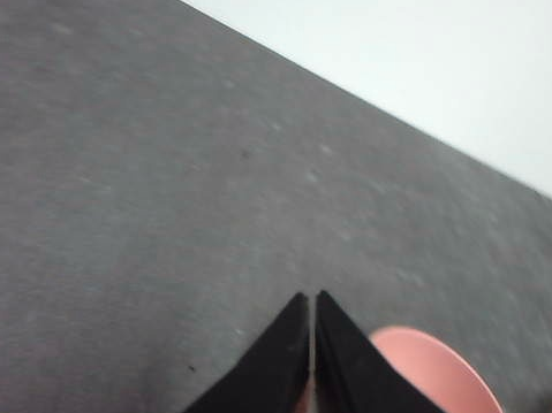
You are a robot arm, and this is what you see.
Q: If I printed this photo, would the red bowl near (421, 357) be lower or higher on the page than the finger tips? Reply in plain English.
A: The red bowl near (421, 357) is lower in the photo.
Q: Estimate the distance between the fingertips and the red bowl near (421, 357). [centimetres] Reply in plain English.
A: Around 27 centimeters to the red bowl.
